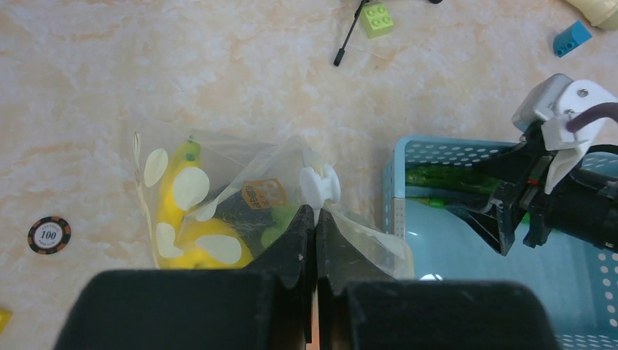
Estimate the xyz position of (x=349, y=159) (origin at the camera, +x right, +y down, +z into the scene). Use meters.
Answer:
(0.044, -0.020, 0.393)

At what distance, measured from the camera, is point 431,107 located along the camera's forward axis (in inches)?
16.67

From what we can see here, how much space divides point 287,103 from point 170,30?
17.8cm

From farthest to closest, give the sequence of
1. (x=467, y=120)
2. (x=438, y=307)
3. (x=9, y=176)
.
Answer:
(x=467, y=120) > (x=9, y=176) > (x=438, y=307)

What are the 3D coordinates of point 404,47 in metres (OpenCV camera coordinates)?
(0.127, -0.179, 0.439)

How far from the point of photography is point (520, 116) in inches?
8.82

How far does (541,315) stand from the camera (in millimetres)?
31

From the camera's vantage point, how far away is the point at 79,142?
1.172 feet

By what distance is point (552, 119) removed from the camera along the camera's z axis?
0.685ft

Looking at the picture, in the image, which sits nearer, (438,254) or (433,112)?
(438,254)

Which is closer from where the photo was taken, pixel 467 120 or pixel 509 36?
pixel 467 120

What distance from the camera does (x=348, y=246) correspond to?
95 millimetres

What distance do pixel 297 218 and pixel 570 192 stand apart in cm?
24.2

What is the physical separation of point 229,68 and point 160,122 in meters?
0.107

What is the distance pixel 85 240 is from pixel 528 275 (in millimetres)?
519

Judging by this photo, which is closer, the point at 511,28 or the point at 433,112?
the point at 433,112

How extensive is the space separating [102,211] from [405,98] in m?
0.391

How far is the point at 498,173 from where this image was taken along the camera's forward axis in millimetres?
346

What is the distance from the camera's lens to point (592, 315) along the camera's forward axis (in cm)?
37.6

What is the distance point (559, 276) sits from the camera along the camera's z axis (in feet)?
1.284

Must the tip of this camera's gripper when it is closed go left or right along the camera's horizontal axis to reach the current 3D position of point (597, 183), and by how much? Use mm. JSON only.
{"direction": "right", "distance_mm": 222}

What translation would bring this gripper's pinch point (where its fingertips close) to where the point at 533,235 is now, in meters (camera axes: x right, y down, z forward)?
(0.196, 0.035, 0.130)

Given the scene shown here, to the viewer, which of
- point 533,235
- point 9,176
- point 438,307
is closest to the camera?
point 438,307

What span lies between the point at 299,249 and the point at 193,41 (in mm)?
393

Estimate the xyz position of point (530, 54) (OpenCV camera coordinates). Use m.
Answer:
(0.322, -0.180, 0.463)

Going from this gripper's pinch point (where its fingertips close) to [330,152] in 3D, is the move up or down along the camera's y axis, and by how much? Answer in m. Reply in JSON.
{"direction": "up", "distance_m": 0.047}

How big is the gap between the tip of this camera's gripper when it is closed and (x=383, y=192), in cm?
24.6
